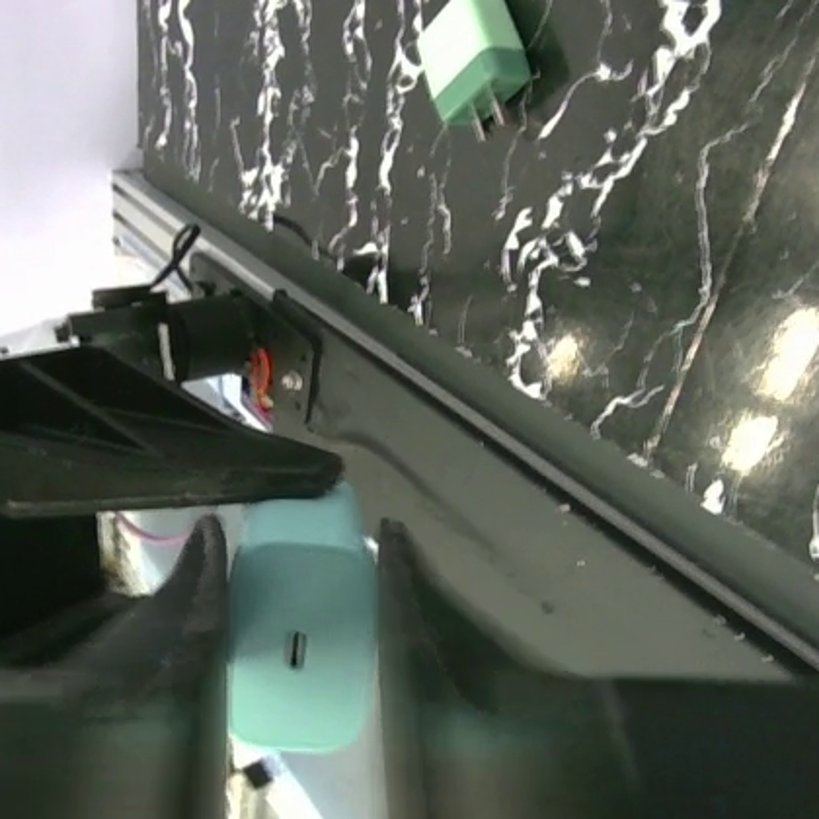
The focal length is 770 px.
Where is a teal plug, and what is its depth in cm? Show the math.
Pixel: (470, 49)
Endpoints: (449, 2), (497, 122)
Span in the image = √((497 - 449)² + (122 - 2)²) = 129 px
Physical span ≈ 5.6 cm
Depth = focal length · physical span / span in the image = 770 · 5.6 / 129 = 33.4 cm
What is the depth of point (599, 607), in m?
0.371
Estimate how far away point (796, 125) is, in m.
0.257
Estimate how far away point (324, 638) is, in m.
0.134
